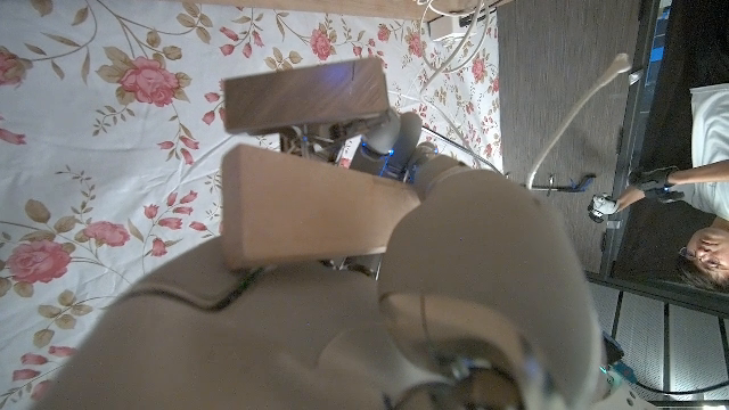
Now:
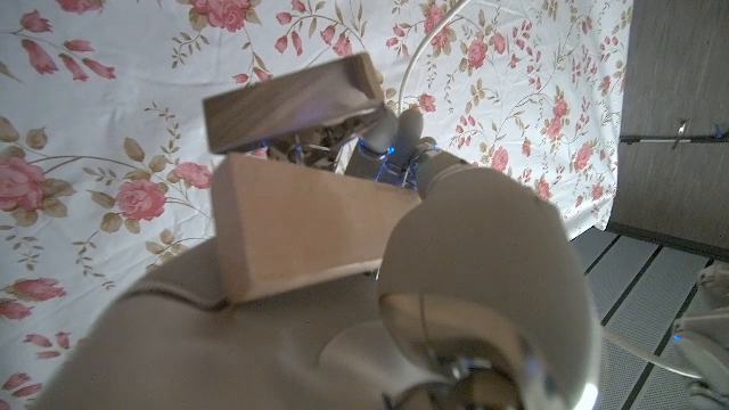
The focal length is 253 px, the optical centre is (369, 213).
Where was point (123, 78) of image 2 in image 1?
[34, 144]
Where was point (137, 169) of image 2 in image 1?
[39, 230]
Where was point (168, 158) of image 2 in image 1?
[78, 219]
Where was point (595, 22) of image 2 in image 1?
[475, 106]
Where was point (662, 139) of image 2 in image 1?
[539, 188]
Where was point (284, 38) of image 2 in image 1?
[211, 112]
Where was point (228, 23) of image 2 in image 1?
[156, 99]
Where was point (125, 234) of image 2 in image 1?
[15, 298]
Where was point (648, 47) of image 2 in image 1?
[523, 120]
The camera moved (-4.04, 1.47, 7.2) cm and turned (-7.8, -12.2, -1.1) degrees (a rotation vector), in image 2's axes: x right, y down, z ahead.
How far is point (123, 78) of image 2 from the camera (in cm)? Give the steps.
Same point in image 1: (34, 144)
Lens distortion: small, but non-square pixels can throw off triangulation
Estimated depth ≈ 28.3 cm
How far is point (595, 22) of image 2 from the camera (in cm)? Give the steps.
Same point in image 1: (475, 106)
Lens distortion: small, but non-square pixels can throw off triangulation
Estimated depth ≈ 68.5 cm
